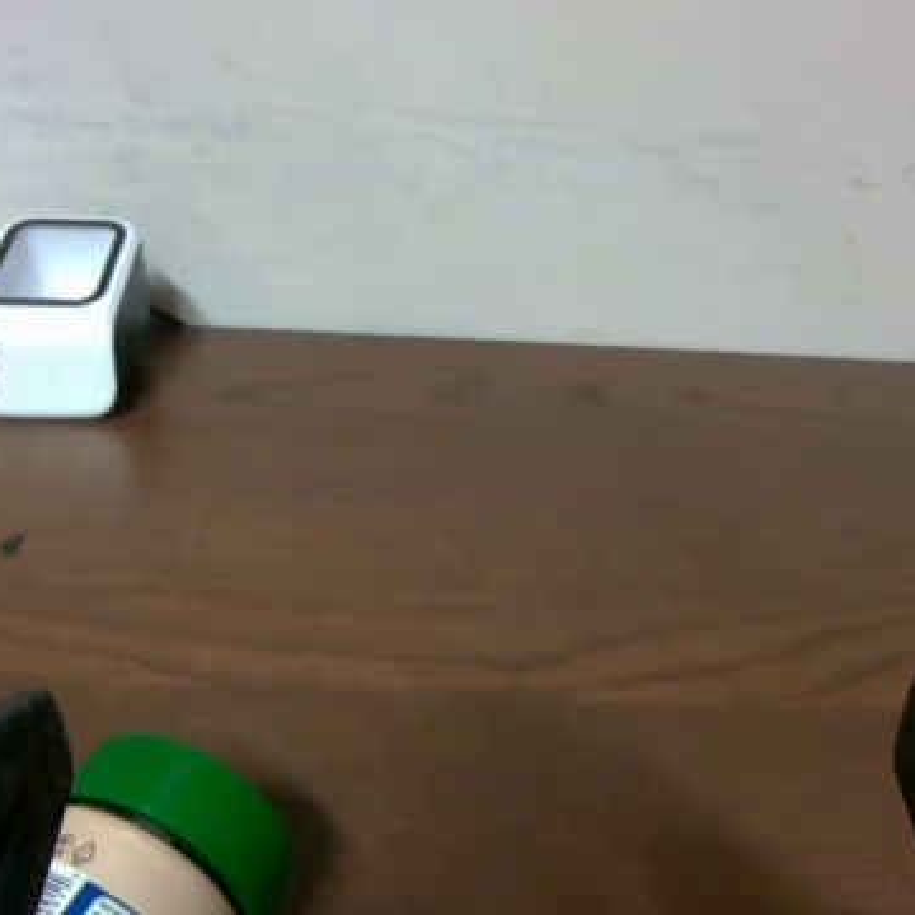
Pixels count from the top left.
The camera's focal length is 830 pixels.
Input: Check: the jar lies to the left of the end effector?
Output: Yes
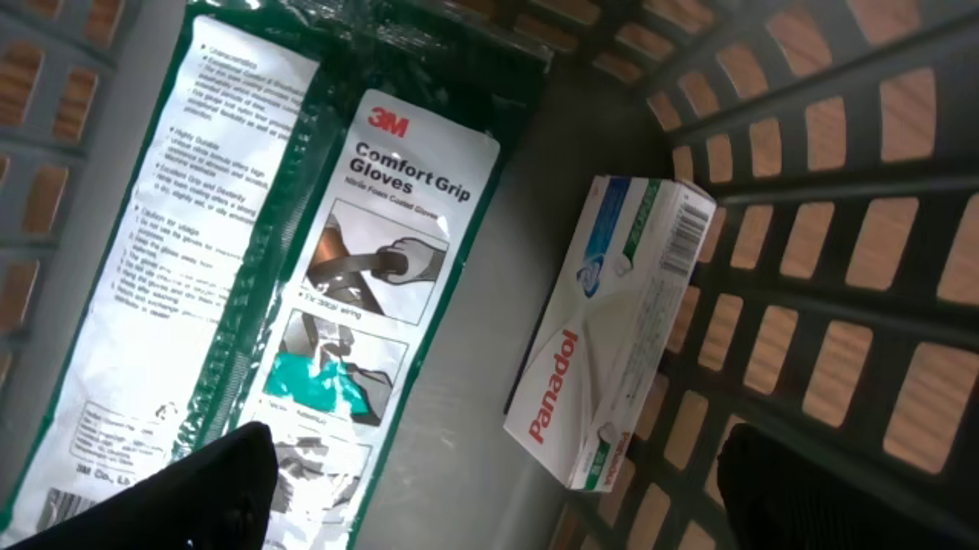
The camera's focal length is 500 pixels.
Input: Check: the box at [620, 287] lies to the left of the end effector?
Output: No
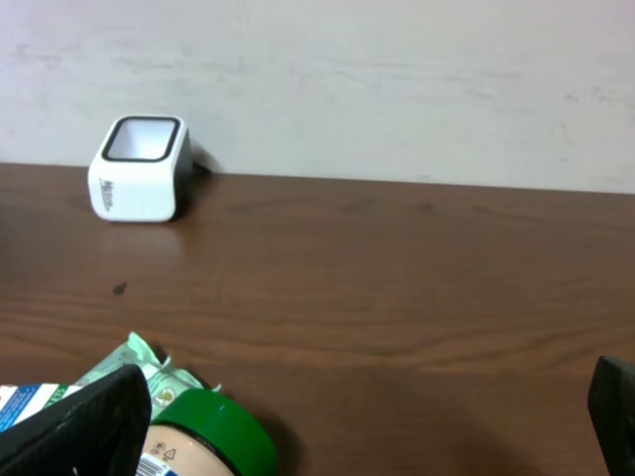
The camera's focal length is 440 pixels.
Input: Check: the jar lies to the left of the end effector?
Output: Yes
